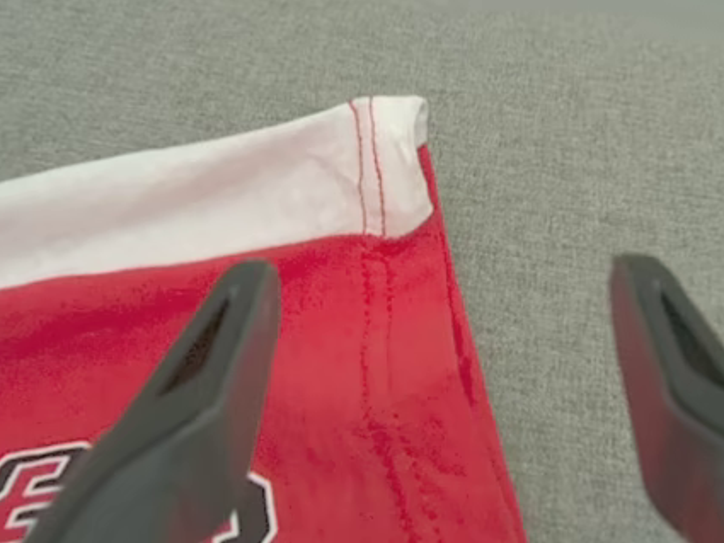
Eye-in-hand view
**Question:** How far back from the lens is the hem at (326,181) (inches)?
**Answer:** Around 8.2 inches.

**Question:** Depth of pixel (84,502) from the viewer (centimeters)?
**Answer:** Close to 7.5 centimeters.

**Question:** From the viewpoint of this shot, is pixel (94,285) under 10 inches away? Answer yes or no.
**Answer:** Yes

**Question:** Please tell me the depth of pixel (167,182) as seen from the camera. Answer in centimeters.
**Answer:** About 20.0 centimeters from the camera.

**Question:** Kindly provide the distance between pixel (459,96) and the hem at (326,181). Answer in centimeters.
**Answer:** Estimated: 5.9 centimeters.

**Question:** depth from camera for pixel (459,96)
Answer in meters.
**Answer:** Around 0.244 meters.

